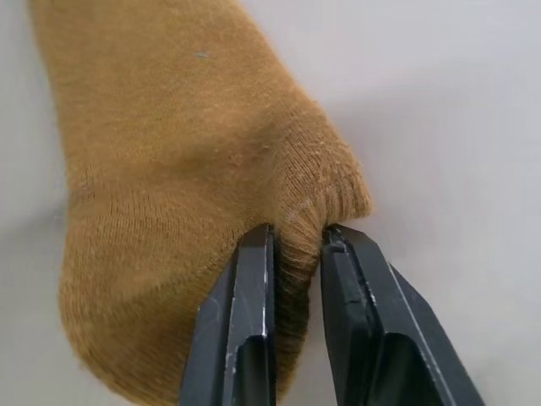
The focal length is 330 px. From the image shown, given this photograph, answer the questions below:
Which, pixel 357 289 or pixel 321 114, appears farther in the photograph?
pixel 321 114

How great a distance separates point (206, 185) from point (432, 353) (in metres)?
0.073

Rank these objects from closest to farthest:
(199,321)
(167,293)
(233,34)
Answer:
(199,321) < (167,293) < (233,34)

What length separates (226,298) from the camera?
0.066 metres

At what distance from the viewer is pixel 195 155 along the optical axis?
0.104m

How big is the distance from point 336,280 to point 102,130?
8.7 centimetres

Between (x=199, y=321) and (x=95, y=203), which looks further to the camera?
(x=95, y=203)

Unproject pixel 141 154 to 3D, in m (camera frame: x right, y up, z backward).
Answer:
(-0.039, 0.015, -0.105)

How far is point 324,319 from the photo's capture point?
0.081m

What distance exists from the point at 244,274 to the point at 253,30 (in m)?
0.087

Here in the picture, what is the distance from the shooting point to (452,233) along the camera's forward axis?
4.21 inches

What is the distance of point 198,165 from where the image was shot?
0.104 m

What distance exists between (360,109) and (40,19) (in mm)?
124

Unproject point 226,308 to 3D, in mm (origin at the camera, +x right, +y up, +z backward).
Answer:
(-8, -20, -64)

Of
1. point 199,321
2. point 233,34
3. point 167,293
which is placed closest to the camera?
point 199,321

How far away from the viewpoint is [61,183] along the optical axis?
0.113 m

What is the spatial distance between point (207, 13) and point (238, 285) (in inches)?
3.85

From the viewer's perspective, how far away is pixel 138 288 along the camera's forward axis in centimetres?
8.7

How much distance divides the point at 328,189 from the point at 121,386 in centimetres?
7.2

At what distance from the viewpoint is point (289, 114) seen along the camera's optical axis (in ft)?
0.329

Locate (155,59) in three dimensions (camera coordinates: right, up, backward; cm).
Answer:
(-3.8, 5.0, -11.5)

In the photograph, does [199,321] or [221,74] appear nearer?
[199,321]

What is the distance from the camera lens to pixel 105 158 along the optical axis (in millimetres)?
104
